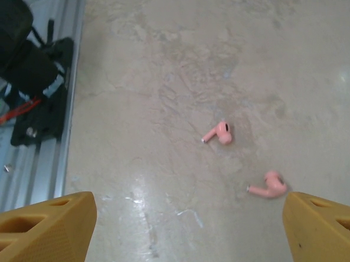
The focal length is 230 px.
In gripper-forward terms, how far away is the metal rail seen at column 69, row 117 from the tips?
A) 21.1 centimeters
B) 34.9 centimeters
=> A
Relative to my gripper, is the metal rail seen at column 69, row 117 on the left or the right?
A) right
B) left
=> B
